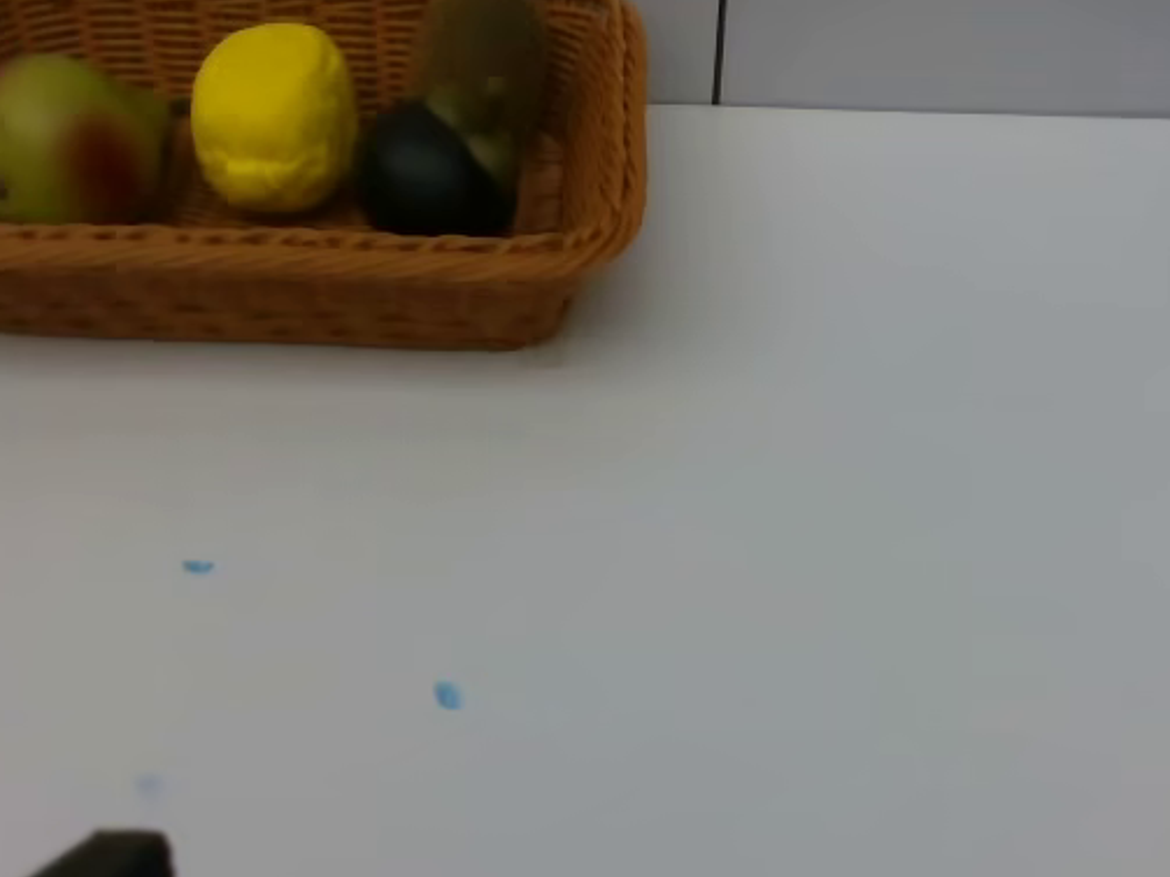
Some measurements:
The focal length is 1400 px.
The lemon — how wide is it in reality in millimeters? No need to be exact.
62 millimetres

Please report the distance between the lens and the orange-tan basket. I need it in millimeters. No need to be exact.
484 millimetres

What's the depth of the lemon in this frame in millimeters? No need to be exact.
537 millimetres

